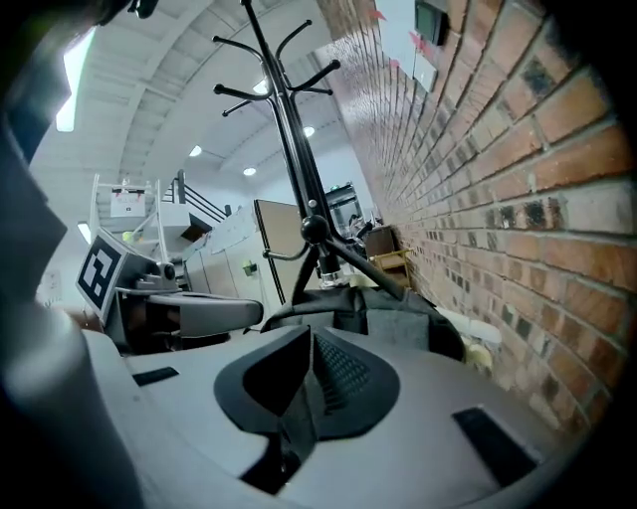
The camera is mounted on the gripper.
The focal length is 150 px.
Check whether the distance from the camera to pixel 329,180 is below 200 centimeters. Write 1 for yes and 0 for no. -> 0
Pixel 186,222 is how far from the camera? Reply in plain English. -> Maybe 259 centimeters.
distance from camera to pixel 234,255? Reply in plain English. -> I'd estimate 192 centimeters.
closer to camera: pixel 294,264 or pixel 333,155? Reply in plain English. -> Pixel 294,264 sits closer.
